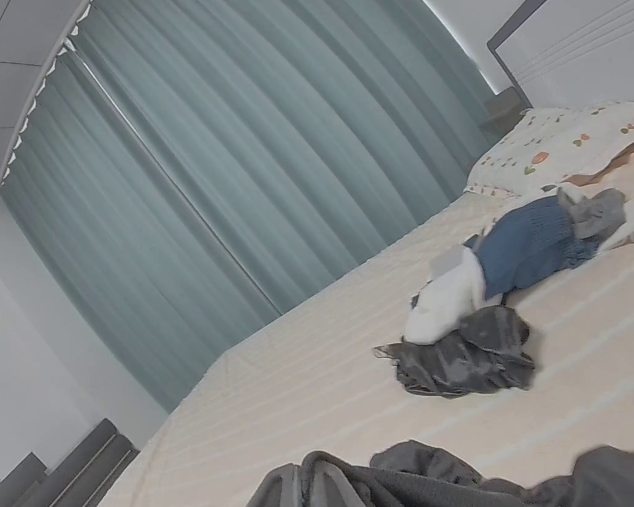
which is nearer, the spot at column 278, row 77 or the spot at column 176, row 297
spot at column 278, row 77
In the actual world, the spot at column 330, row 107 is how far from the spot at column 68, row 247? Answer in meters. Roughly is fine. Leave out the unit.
2.3
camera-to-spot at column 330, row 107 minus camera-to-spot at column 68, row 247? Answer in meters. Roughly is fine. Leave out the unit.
-0.6
